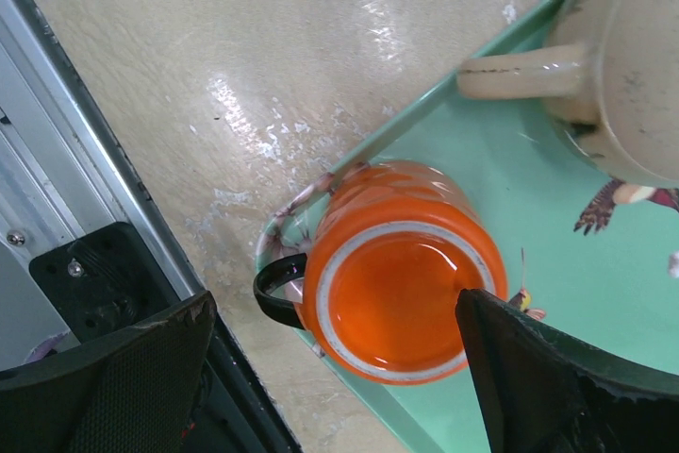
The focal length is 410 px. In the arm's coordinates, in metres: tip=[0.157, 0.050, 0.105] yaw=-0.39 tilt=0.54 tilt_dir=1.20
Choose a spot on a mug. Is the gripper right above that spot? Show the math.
Mug: at (640, 73)
Spot straight below the gripper: (345, 291)
Gap right in the picture: about 0.098 m
Gap up in the picture: about 0.078 m
Picture right, in the arm's axes = (cos(yaw), sin(yaw)) = (cos(-0.39), sin(-0.39)) = (0.925, -0.380)
Picture up, in the arm's axes = (-sin(yaw), cos(yaw)) = (0.380, 0.925)
Move = gap right * picture right + gap up * picture up = 0.098 * (0.925, -0.380) + 0.078 * (0.380, 0.925) = (0.120, 0.035) m
Goal = tip + move = (0.157, 0.050) + (0.120, 0.035) = (0.277, 0.085) m
Length of the move = sqrt(0.120^2 + 0.035^2) = 0.125 m
Lined up (within 0.02 m)? 0.125 >= 0.02, so no
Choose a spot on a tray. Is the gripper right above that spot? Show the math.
Tray: at (613, 254)
Spot straight below the gripper: (345, 291)
Gap right in the picture: about 0.153 m
Gap up in the picture: about -0.015 m, ignoring height (the point only appears above the landing spot because of the viewpoint)
Picture right, in the arm's axes = (cos(yaw), sin(yaw)) = (cos(-0.39), sin(-0.39)) = (0.925, -0.380)
Picture up, in the arm's axes = (-sin(yaw), cos(yaw)) = (0.380, 0.925)
Move = gap right * picture right + gap up * picture up = 0.153 * (0.925, -0.380) + (-0.015) * (0.380, 0.925) = (0.136, -0.072) m
Goal = tip + move = (0.157, 0.050) + (0.136, -0.072) = (0.293, -0.022) m
Length of the move = sqrt(0.136^2 + (-0.072)^2) = 0.154 m
Lined up (within 0.02 m)? 0.154 >= 0.02, so no
